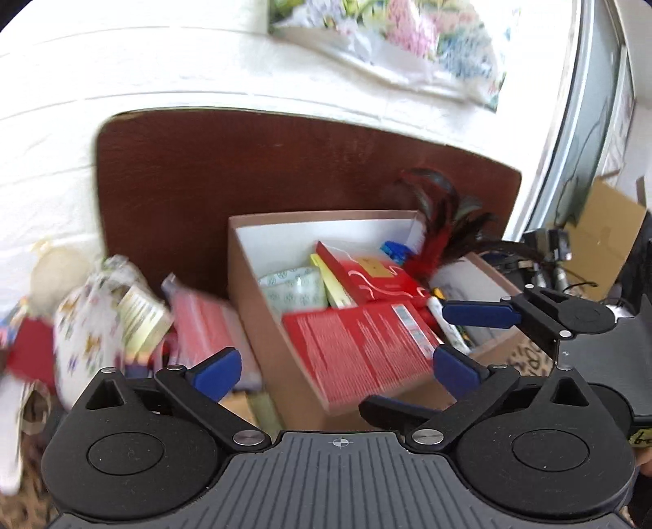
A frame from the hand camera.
Which is further off, the butterfly-print bag near 89,326 or the patterned packet near 293,288? -> patterned packet
Can you see whether the pink pack near 204,326 or the spot at 92,341 is farther from the camera? -> pink pack near 204,326
How far into the scene is the floral cloth near 391,36, counting from the camera in mm? -> 306
For this image, determine the depth of the large red box near 358,355. Give it in mm. -> 248
In terms of depth, which comes first from the camera: the brown cardboard box near 260,309 or the dark wooden board near 245,171? -> brown cardboard box
Give the depth of the spot at 315,145 relative to the camera. Give it in mm. -> 359
